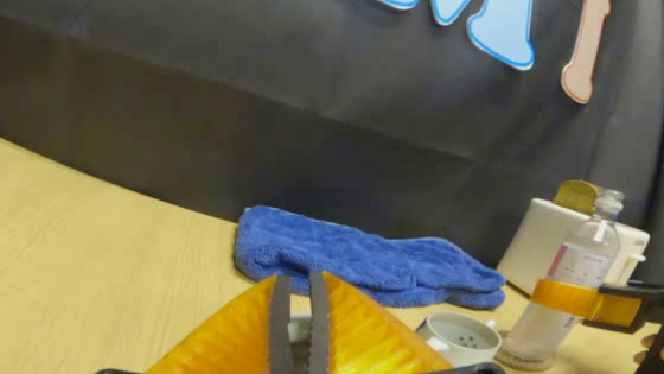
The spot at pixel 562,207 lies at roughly 0.54 m from the camera.
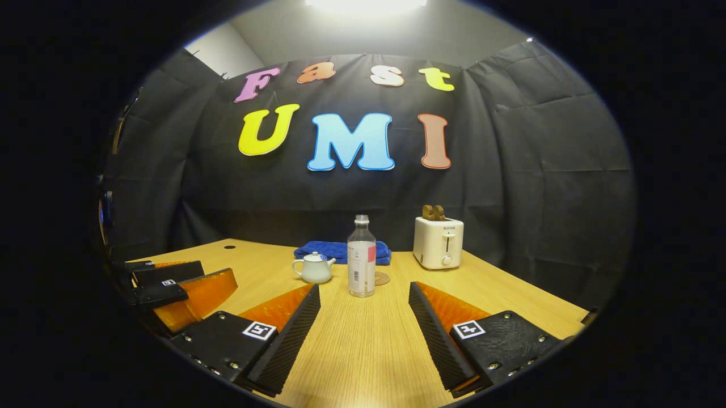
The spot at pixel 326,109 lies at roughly 0.71 m from the camera.
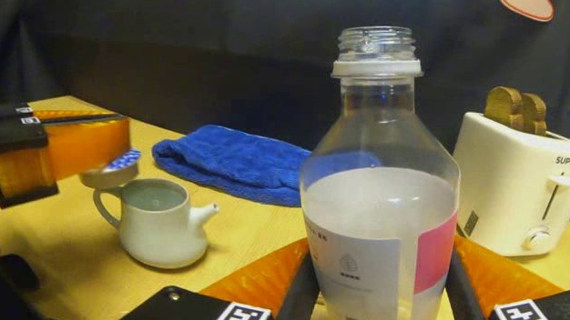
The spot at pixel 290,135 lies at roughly 0.48 m from the camera.
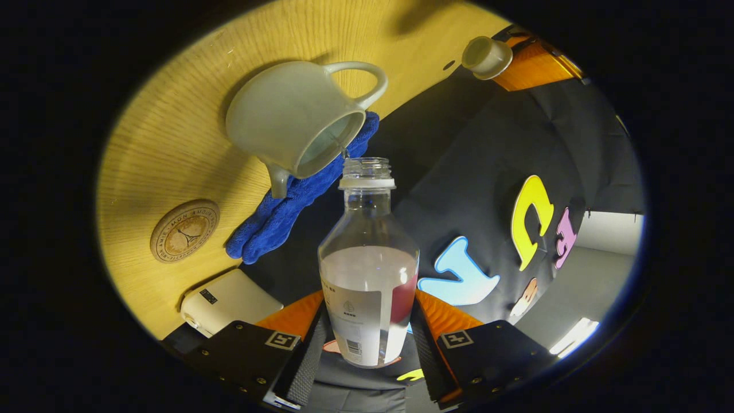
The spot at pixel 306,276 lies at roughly 0.43 m from the camera.
